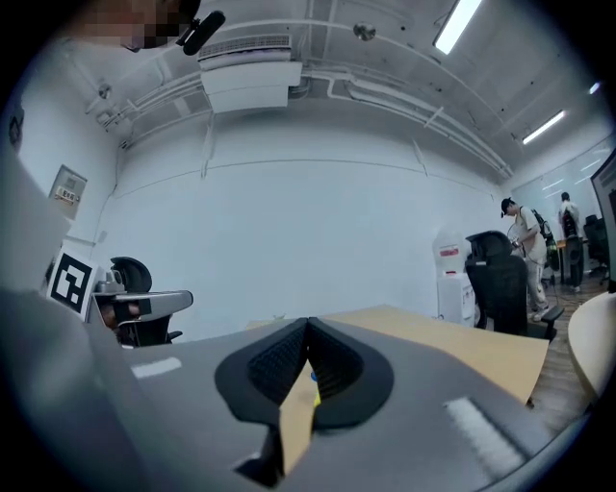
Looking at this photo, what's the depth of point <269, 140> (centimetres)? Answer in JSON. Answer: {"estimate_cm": 133.8}
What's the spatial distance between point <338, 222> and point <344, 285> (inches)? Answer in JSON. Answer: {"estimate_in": 20.8}
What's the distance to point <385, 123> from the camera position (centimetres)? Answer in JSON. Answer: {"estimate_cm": 161.1}
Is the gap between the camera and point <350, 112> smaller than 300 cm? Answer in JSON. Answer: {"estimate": true}
